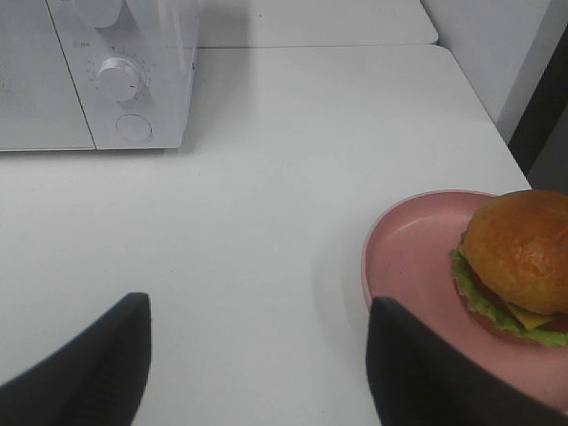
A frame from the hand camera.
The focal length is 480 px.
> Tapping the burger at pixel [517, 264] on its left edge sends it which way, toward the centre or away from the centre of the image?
away from the centre
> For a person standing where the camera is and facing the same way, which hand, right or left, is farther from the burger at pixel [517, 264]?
left
